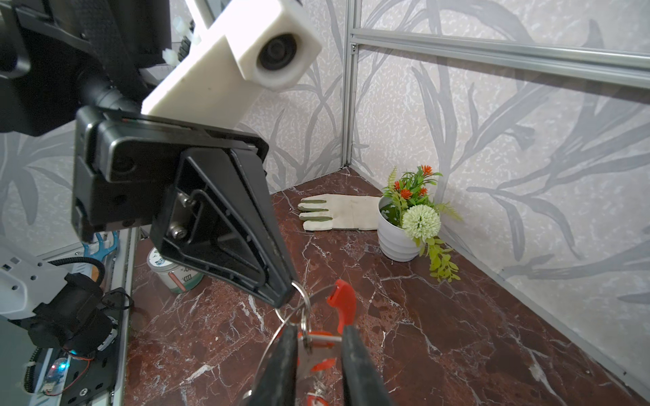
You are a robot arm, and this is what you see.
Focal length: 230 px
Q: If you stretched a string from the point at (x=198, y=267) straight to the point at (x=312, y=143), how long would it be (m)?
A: Looks like 0.746 m.
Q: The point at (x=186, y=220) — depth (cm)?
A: Around 12.6 cm.
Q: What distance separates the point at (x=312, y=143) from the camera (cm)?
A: About 82.9 cm.
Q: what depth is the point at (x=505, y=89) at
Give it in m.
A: Around 0.421 m.
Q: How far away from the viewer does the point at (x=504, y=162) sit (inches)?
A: Estimated at 18.0 in.
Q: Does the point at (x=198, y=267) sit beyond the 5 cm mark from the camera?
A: Yes.
